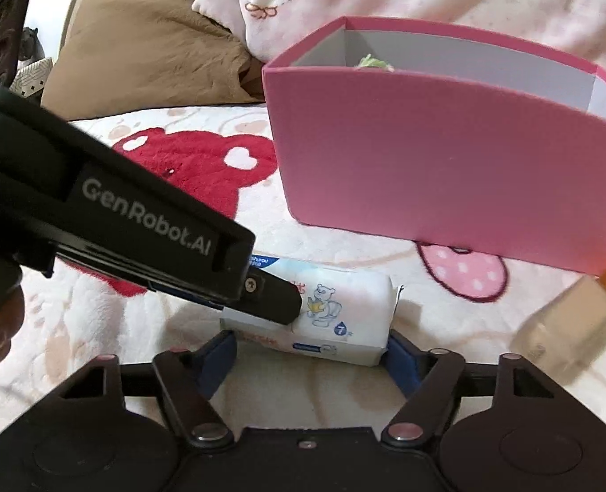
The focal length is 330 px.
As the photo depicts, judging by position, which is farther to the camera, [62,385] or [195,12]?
[195,12]

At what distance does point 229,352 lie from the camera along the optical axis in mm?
123

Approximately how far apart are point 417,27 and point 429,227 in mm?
217

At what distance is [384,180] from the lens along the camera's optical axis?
17.8cm

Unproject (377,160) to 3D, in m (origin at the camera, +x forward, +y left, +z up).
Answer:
(0.170, -0.040, 0.046)

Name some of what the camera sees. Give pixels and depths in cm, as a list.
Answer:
- pack [337,314]: 12.5 cm
- brown pillow [147,51]: 39.1 cm

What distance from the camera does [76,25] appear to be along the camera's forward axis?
0.463m

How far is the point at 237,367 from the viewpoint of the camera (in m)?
0.152

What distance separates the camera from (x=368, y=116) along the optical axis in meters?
0.152

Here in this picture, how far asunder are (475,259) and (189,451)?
0.628 feet

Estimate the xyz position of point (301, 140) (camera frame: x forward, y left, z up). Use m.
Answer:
(0.175, 0.001, 0.057)

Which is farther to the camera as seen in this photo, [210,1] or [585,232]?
[210,1]

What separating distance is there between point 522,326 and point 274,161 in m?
0.231

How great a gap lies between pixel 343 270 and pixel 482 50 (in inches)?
11.20

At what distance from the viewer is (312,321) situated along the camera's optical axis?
0.124m

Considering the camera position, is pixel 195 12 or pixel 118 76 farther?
pixel 118 76

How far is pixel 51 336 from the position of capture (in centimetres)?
16.7

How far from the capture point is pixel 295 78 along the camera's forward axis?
0.484 ft
